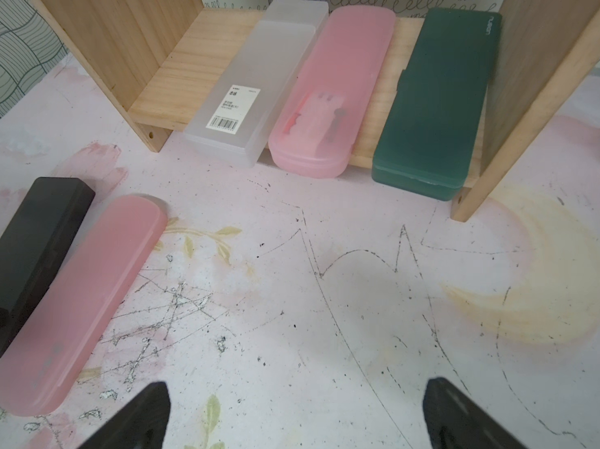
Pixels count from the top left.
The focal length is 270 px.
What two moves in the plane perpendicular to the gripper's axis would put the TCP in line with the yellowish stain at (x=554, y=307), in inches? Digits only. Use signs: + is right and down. 8.8, 2.6
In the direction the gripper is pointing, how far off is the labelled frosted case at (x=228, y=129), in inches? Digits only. 7.8
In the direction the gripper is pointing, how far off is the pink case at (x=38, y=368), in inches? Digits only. 4.4
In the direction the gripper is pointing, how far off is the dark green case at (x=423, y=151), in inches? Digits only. 6.1
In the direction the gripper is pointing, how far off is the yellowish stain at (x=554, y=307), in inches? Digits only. 4.9
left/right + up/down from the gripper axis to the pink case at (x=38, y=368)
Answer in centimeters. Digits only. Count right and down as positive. -23.7, 12.5
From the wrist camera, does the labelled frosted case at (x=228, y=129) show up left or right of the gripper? left
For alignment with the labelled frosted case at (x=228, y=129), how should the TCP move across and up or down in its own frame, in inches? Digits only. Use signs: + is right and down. -2.4, -2.4
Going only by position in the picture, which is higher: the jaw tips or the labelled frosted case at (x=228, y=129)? the labelled frosted case at (x=228, y=129)
